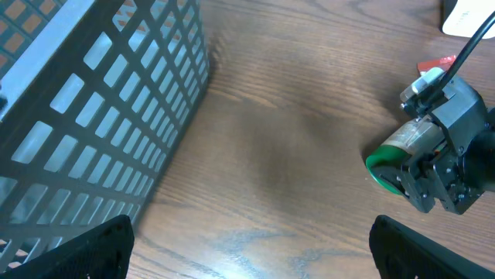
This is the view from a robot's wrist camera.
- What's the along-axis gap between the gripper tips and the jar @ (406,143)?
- about 17.6 cm
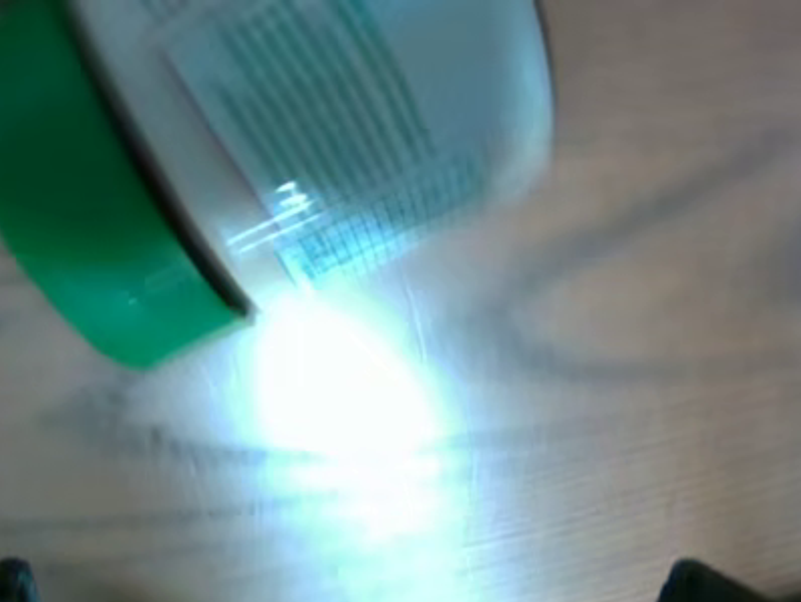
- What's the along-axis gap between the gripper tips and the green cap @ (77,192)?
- about 1.8 cm
